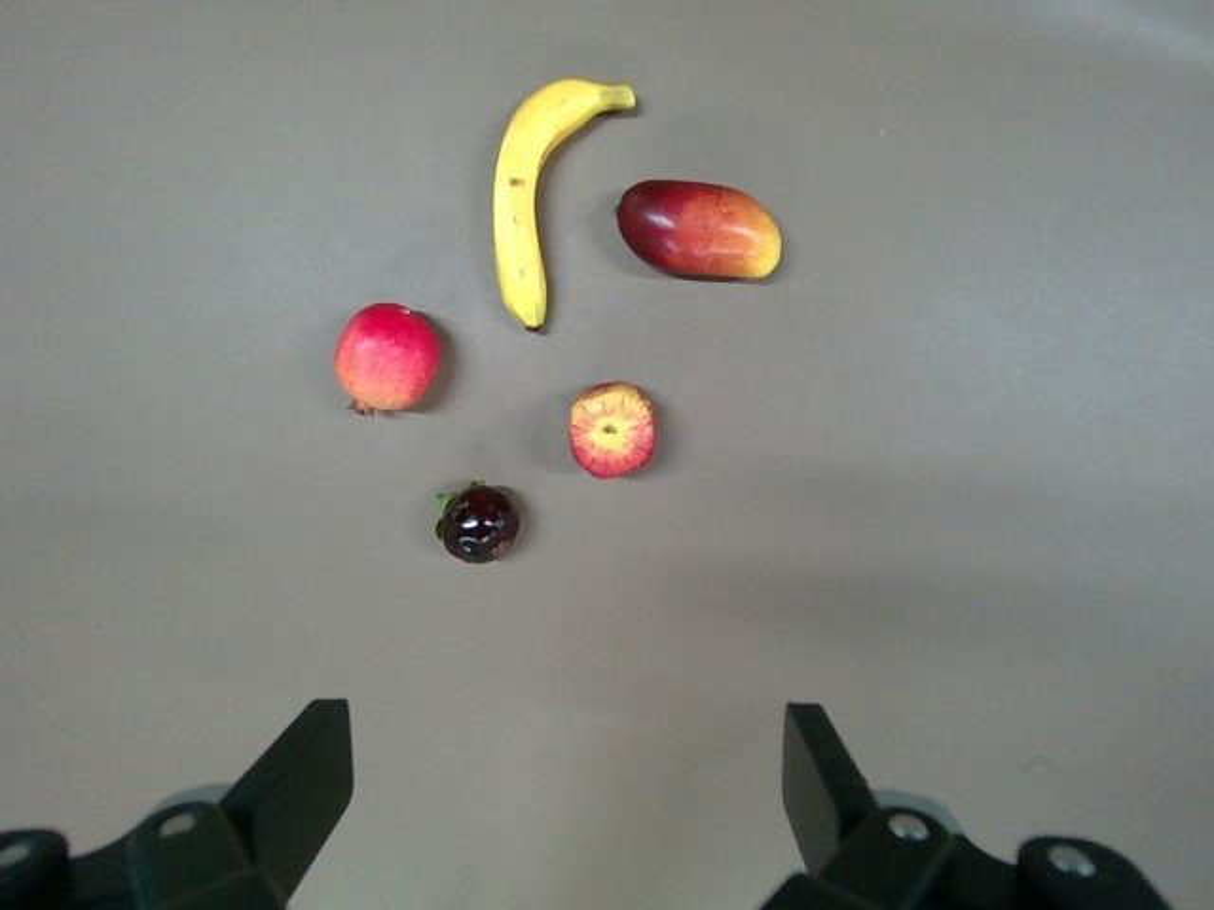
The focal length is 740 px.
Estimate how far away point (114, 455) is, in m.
0.605
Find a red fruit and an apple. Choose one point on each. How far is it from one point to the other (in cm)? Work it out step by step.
Red fruit: pixel (386, 361), depth ≈ 52.3 cm
Apple: pixel (613, 431), depth ≈ 52.7 cm
Difference in the image plane ≈ 16.9 cm
Depth difference = 52.7 - 52.3 = 0.4 cm
Total distance = sqrt(difference in the image plane^2 + depth difference^2) = sqrt(16.9^2 + 0.4^2) = 16.9 cm
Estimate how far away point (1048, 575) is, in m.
0.591
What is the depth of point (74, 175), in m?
0.577
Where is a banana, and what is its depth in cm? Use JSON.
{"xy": [562, 105], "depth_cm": 53.0}
